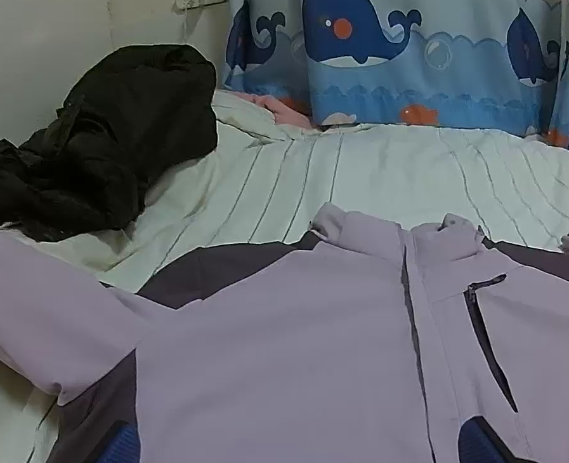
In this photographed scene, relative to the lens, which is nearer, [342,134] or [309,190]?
[309,190]

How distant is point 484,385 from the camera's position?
240mm

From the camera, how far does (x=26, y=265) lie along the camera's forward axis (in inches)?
10.81

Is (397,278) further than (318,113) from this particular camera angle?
No

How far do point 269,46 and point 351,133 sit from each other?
0.334 m

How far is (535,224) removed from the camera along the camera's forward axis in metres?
0.528

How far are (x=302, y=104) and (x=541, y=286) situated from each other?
78.4 cm

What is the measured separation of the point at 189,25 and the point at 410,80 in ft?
2.121

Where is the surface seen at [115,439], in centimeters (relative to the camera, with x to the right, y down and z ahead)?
(-4.7, 5.4, 8.7)

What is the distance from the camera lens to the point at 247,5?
0.906 meters

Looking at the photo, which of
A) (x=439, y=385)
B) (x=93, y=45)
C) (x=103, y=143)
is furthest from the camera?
(x=93, y=45)

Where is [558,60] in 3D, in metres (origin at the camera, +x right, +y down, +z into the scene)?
(0.764, -0.550, 0.847)

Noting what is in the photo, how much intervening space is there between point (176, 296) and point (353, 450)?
227 millimetres

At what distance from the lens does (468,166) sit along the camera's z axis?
0.688 meters

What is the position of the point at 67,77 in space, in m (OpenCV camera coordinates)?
(-0.579, -0.449, 0.888)

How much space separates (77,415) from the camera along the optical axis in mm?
214

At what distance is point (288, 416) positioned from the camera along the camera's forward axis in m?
0.229

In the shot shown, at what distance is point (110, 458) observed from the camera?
8.0cm

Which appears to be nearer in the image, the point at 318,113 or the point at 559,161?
the point at 559,161

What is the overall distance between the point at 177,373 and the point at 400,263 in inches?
9.53

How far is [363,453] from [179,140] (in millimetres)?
585

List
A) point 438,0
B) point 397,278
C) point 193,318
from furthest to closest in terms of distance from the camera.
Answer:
point 438,0 > point 397,278 > point 193,318

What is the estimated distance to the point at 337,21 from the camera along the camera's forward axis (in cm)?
84.3
